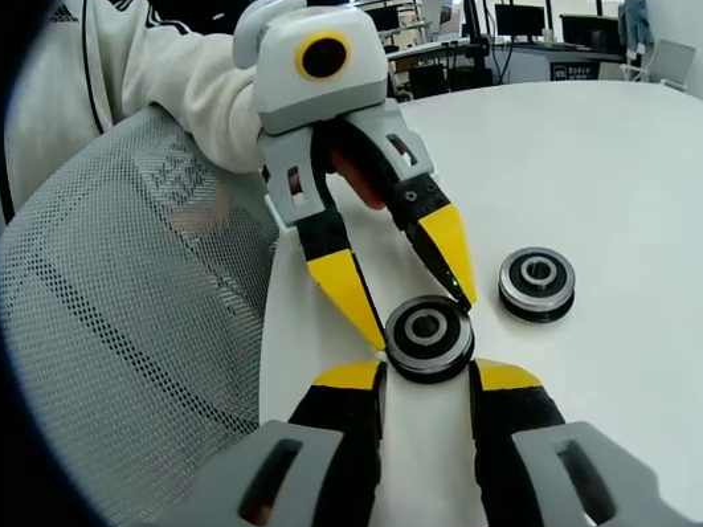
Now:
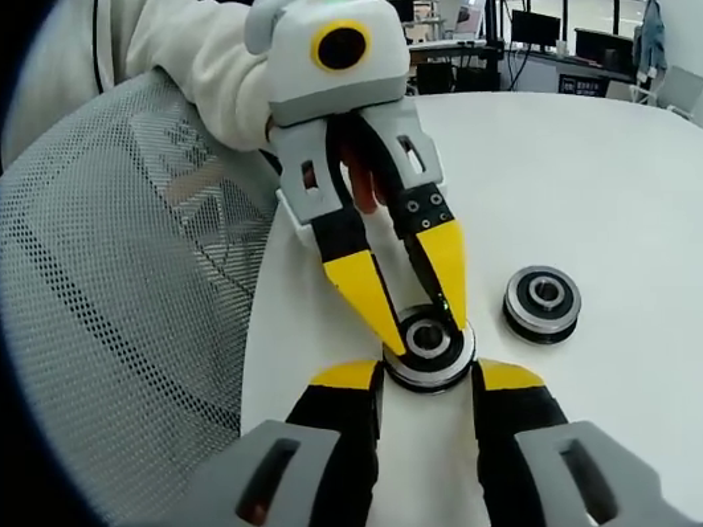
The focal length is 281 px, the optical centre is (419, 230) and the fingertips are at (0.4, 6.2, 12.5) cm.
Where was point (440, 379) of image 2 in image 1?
[440, 364]
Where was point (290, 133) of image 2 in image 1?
[279, 140]
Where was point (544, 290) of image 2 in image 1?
[536, 270]
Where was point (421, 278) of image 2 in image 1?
[426, 261]
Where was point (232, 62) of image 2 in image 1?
[221, 89]
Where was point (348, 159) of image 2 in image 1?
[340, 162]
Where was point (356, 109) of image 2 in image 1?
[342, 114]
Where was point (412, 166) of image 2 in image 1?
[404, 160]
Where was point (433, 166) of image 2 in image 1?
[423, 158]
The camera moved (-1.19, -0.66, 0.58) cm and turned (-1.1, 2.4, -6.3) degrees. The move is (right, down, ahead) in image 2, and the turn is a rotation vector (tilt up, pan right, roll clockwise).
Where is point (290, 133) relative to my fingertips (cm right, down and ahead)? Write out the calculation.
Same point in image 1: (279, 140)
Lens distortion: too large to triangulate
Depth by eye: about 13.3 cm
Right of the camera: about -6.9 cm
Down from the camera: about -5.2 cm
Offset = (right, down, depth) - fingertips = (-6.9, -5.2, 13.3) - (0.4, 6.2, 12.5) = (-7.3, -11.4, 0.8) cm
Between the fingers? no
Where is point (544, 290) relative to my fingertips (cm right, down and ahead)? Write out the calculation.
Same point in image 1: (536, 270)
Lens distortion: too large to triangulate
Depth by eye: about 13.2 cm
Right of the camera: about 6.4 cm
Down from the camera: about 3.1 cm
Offset = (right, down, depth) - fingertips = (6.4, 3.1, 13.2) - (0.4, 6.2, 12.5) = (6.0, -3.1, 0.7) cm
Between the fingers? no
